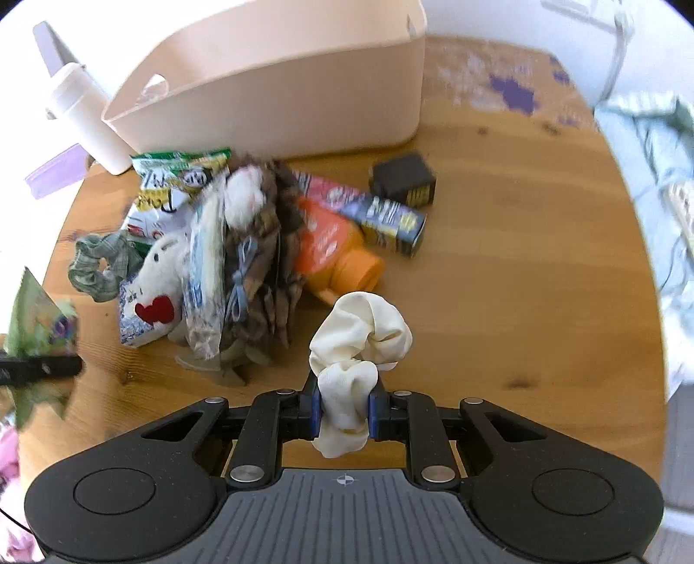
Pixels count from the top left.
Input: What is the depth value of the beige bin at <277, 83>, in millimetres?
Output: 211 millimetres
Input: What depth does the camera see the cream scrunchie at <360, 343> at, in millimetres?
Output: 117 millimetres
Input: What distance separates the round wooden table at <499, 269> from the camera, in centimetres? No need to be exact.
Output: 23 centimetres
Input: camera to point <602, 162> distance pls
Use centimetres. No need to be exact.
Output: 25 centimetres
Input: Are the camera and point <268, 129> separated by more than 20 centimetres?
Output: yep
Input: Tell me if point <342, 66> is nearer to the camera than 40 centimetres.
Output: yep
